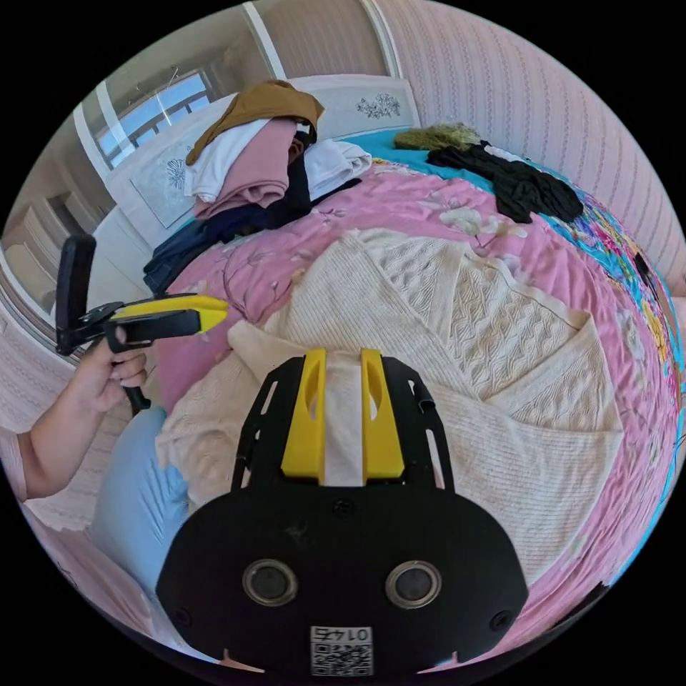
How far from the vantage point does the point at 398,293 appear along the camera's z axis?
0.202 metres

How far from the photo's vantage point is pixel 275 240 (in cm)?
31.5

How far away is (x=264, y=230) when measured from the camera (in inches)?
13.77

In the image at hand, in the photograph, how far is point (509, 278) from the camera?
0.641 ft

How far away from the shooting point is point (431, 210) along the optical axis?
269mm

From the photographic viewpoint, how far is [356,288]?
0.202m

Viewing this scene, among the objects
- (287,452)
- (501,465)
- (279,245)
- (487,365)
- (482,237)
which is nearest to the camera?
(287,452)

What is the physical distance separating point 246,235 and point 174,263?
0.677ft

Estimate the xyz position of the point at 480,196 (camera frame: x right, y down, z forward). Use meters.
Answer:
(0.279, -0.315, 0.279)

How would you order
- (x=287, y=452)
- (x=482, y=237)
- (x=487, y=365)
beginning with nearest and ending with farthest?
(x=287, y=452) → (x=487, y=365) → (x=482, y=237)

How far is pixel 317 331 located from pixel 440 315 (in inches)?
5.09

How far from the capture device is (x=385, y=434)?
2.72 inches

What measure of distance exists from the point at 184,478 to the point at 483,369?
0.352 metres

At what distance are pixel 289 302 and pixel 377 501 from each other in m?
0.190

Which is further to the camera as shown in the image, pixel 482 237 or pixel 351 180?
pixel 351 180

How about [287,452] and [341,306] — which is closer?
[287,452]

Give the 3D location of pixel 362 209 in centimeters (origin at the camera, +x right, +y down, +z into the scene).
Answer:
(3.2, -24.7, 30.0)

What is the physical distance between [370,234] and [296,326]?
0.172 metres

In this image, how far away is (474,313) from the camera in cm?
19.0

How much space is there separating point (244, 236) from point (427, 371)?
0.427 meters

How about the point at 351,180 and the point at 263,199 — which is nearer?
the point at 263,199

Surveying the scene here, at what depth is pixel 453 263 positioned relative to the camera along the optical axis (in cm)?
22.1

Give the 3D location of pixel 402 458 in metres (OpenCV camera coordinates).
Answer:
(0.020, 0.037, 0.061)
